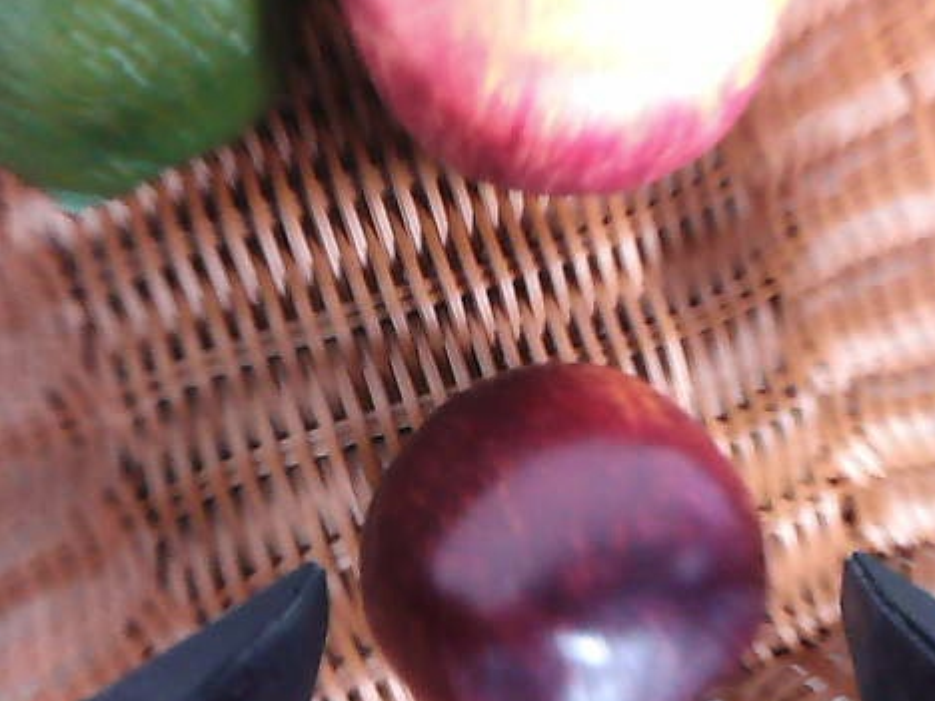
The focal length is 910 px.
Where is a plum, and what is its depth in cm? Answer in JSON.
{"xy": [564, 572], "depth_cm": 12.0}
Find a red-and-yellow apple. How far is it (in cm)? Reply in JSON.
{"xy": [564, 16], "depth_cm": 12.0}
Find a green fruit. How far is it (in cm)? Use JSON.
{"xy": [96, 26], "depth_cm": 12.7}
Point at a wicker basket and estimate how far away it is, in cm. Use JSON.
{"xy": [894, 268], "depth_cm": 16.4}
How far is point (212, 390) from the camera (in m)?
0.173
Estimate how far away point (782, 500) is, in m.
0.191
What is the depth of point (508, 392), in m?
0.134
